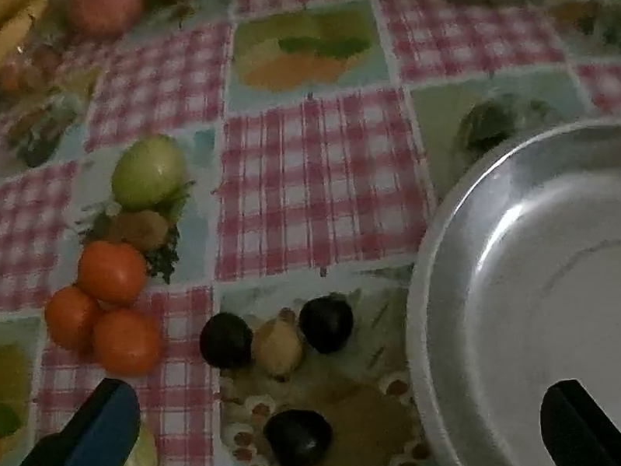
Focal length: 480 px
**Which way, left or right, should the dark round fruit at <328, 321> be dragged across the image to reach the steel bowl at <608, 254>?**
Right

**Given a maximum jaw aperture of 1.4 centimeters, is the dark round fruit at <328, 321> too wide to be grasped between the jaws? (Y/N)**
Y

